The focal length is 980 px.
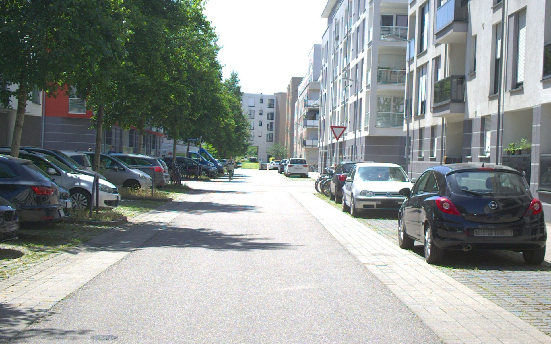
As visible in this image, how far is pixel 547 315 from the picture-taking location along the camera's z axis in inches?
381

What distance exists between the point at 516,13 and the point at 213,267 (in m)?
18.7

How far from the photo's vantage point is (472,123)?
38.0 metres

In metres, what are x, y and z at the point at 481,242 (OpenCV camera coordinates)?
(2.90, 1.03, 13.74)

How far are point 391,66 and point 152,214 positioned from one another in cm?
4098

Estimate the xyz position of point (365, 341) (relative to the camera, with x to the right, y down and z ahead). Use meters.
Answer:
(0.76, 1.41, 8.10)

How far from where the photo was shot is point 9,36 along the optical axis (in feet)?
64.9

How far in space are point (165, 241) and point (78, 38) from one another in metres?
5.94

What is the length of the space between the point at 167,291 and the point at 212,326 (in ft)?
7.52

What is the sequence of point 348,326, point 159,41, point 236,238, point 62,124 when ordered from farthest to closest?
1. point 62,124
2. point 159,41
3. point 236,238
4. point 348,326

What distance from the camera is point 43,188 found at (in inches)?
649

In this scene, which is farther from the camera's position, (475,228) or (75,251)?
(75,251)

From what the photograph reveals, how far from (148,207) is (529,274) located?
1598 centimetres

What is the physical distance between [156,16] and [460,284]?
869 inches

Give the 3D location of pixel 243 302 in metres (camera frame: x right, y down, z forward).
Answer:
(-0.31, 1.38, 10.24)

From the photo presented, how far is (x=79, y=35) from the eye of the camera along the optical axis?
64.1ft

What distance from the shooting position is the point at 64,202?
55.0 ft

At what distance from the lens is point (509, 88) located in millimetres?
29370

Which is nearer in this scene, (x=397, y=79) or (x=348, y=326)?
(x=348, y=326)

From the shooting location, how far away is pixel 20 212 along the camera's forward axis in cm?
1429

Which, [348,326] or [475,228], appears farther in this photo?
[475,228]

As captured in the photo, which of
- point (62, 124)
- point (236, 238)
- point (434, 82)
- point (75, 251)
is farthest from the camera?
point (62, 124)

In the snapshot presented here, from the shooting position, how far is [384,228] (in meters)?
21.3
